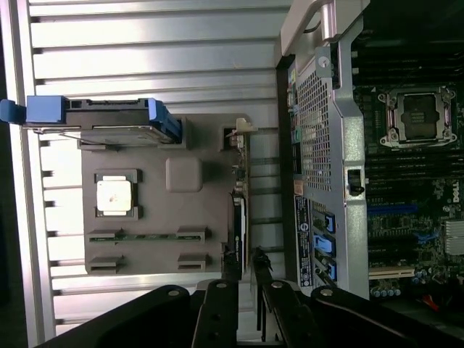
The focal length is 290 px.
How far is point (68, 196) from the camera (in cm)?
37.5
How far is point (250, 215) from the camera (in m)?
0.384
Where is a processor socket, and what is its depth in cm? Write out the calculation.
Pixel: (417, 112)
Edges: (387, 119), (450, 116)
Apparent size = sqrt((450 - 387)**2 + (119 - 116)**2) = 63 px
Actual size ~ 8.4 cm
Depth = focal length * actual size / apparent size = 290 * 8.4 / 63 = 38.7 cm
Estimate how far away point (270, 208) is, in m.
0.383
